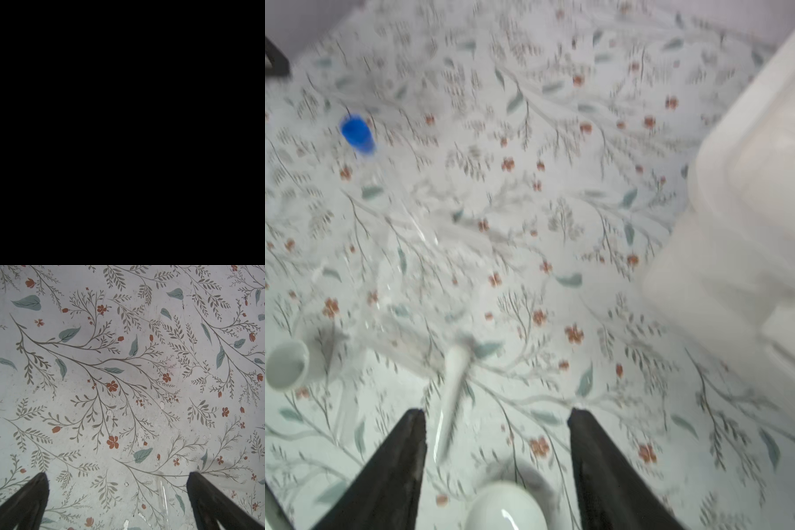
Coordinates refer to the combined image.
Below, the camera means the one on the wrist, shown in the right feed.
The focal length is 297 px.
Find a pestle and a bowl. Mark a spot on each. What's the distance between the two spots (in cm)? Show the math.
Pestle: at (453, 389), depth ~ 26.5 cm
Bowl: at (506, 509), depth ~ 23.8 cm
Difference across the image ~ 9.1 cm
Depth difference = 26.5 - 23.8 = 2.7 cm
Distance = sqrt(difference across the image**2 + depth difference**2) = sqrt(9.1**2 + 2.7**2) = 9.5 cm
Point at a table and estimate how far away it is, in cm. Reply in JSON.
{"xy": [534, 184], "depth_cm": 34.3}
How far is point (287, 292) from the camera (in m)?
0.330
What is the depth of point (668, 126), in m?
0.351
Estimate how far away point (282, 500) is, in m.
0.261
